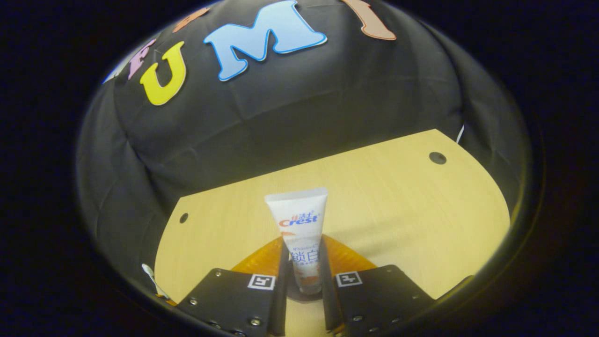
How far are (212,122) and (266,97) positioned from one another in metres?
0.212

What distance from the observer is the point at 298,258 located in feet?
0.386

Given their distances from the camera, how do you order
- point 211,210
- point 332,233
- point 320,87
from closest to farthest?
point 332,233 → point 320,87 → point 211,210

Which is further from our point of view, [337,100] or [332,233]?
[337,100]

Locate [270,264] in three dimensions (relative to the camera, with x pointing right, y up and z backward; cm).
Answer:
(-2.1, -7.6, -8.8)

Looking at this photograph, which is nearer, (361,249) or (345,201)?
(361,249)

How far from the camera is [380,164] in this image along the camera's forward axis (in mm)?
354

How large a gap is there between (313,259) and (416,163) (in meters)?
0.365

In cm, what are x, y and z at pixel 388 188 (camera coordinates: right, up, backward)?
(19.3, -4.0, -28.7)

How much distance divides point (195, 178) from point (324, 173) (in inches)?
23.36

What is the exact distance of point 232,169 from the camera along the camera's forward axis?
543mm

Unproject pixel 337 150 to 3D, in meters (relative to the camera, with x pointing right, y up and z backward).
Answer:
(0.126, 0.085, -0.486)

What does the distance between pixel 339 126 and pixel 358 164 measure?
15.2cm

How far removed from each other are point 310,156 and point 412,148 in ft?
1.108

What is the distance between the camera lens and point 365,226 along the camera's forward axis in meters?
0.242

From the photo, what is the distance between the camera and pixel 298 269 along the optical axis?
0.121 m

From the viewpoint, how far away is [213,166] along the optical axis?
1.761ft

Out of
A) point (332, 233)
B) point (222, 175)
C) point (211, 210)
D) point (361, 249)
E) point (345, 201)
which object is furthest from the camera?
point (222, 175)

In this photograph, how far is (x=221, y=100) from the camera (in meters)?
0.376

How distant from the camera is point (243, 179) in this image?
568 mm

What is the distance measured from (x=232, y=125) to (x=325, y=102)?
30.0 centimetres

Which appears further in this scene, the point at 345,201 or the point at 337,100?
the point at 337,100

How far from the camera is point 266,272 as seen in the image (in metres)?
0.077
